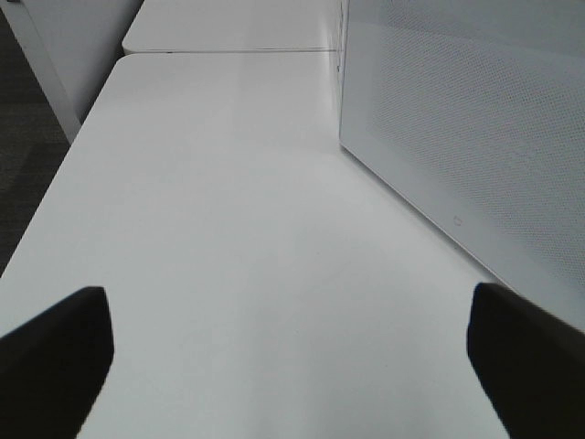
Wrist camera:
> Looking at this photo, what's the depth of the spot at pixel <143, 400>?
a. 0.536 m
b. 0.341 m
b
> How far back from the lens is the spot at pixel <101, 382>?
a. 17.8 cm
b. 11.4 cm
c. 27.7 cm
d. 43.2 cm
b
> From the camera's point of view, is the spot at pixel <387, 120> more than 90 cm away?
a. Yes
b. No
b
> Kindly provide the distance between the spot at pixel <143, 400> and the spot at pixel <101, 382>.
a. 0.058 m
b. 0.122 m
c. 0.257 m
c
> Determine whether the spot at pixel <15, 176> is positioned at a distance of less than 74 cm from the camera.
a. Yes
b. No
b
